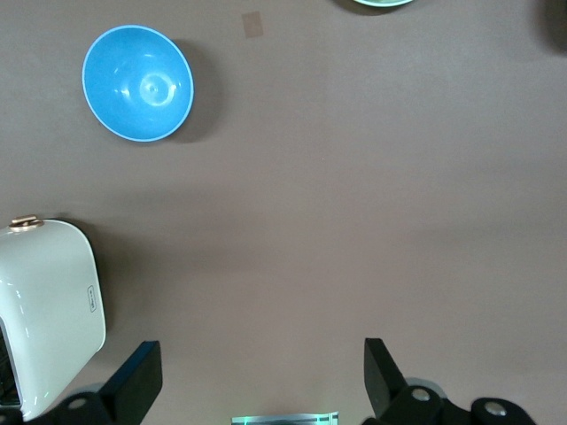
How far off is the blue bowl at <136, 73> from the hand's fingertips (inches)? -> 16.9
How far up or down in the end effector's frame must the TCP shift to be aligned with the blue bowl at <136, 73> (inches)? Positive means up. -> 8.9
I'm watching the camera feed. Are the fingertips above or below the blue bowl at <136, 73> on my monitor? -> below
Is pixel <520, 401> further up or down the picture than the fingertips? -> down
